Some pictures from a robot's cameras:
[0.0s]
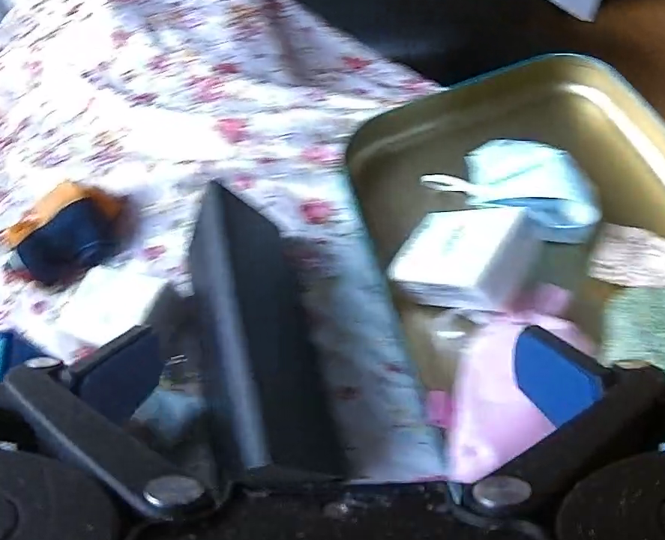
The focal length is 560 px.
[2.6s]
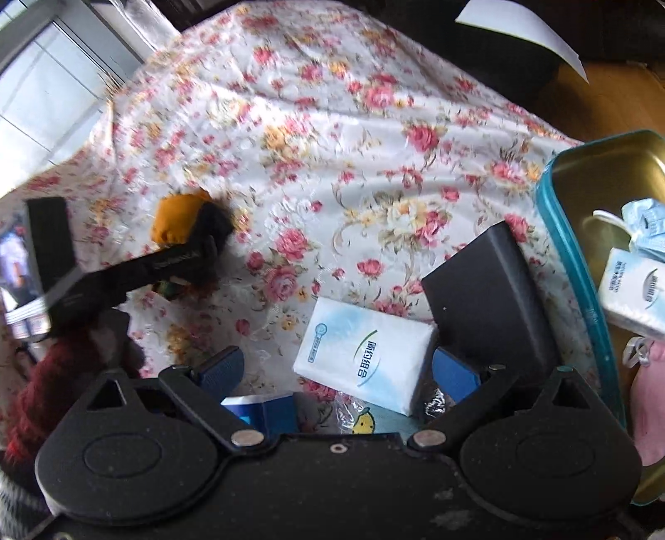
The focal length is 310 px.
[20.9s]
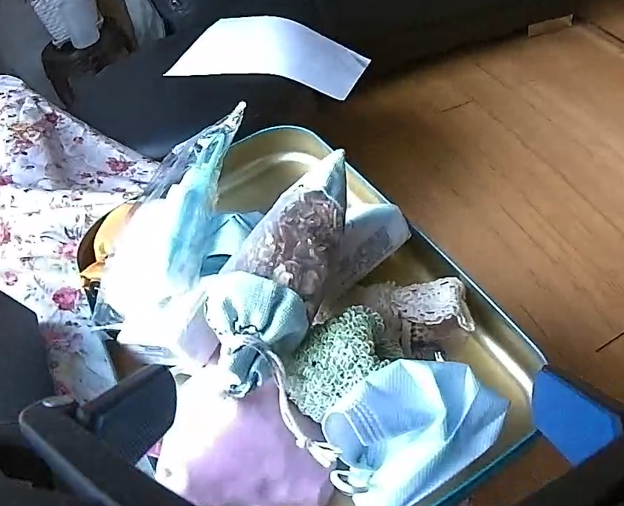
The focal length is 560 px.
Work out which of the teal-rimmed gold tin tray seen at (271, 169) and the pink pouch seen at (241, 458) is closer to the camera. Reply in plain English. In the depth comparison of the teal-rimmed gold tin tray seen at (271, 169) and the pink pouch seen at (241, 458), the closer one is the pink pouch.
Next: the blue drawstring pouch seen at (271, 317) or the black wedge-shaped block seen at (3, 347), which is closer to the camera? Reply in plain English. Depth-wise, of the blue drawstring pouch seen at (271, 317) and the black wedge-shaped block seen at (3, 347), the nearer is the blue drawstring pouch.
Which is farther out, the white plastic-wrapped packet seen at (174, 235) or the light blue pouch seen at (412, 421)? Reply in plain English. Looking at the white plastic-wrapped packet seen at (174, 235) and the light blue pouch seen at (412, 421), the one further back is the white plastic-wrapped packet.
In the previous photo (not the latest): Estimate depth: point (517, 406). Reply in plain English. The estimated depth of point (517, 406) from the camera is 8.1 centimeters.
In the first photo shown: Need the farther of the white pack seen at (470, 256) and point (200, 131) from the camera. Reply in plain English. Between the white pack seen at (470, 256) and point (200, 131), the one lying at greater depth is point (200, 131).
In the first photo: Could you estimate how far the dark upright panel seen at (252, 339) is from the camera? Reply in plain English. The distance between the camera and the dark upright panel seen at (252, 339) comes out to 23.3 centimeters.
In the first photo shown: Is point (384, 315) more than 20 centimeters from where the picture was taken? Yes
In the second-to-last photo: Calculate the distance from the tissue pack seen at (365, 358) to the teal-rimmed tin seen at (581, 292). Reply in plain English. The direct distance between the tissue pack seen at (365, 358) and the teal-rimmed tin seen at (581, 292) works out to 14.6 centimeters.
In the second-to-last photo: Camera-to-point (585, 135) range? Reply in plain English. The camera sees point (585, 135) at a depth of 52.3 centimeters.
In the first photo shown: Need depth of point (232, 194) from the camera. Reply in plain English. The depth of point (232, 194) is 28.7 centimeters.
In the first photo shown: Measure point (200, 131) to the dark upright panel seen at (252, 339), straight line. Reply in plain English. Measured point to point, point (200, 131) and the dark upright panel seen at (252, 339) are 21.2 centimeters apart.
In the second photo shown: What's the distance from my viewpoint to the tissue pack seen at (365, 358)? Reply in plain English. The photo places the tissue pack seen at (365, 358) at a depth of 15.3 centimeters.
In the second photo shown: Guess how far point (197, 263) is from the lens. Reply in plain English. The distance between the lens and point (197, 263) is 19.1 centimeters.
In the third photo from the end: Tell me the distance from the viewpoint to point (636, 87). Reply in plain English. The distance between the lens and point (636, 87) is 76.9 centimeters.
